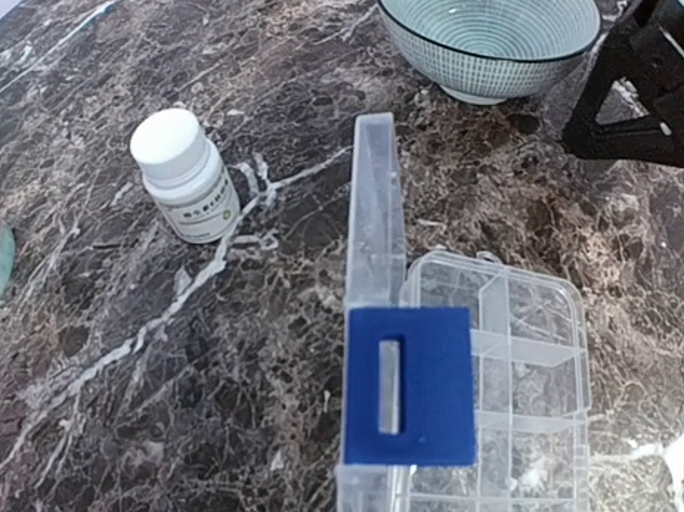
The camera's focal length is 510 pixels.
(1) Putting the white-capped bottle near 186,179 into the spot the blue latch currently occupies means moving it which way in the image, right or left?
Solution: Right
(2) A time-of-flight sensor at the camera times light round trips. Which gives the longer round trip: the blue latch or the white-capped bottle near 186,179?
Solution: The white-capped bottle
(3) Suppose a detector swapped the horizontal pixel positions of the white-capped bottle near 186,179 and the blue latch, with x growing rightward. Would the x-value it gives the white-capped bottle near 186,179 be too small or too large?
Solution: Too large
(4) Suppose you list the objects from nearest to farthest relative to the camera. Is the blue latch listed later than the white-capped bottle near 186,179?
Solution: No
